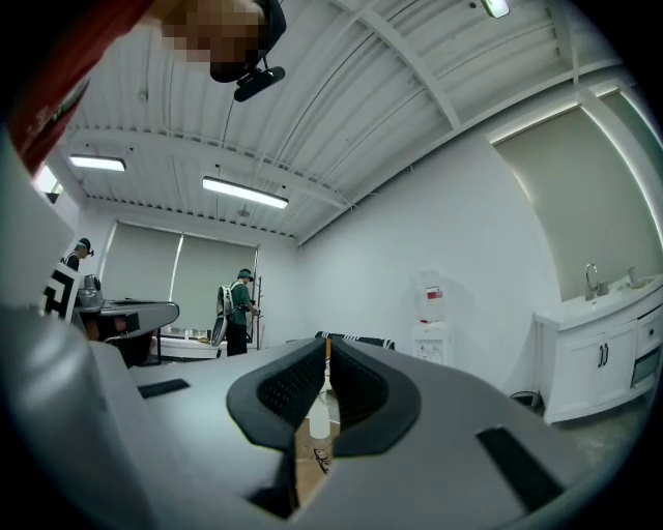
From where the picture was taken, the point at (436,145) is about 1.34 m away.
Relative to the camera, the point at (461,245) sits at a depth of 1.24 m.
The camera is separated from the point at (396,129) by 1.40 m.
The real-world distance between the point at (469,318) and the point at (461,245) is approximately 0.68 m.
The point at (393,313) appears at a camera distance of 1.75 m.
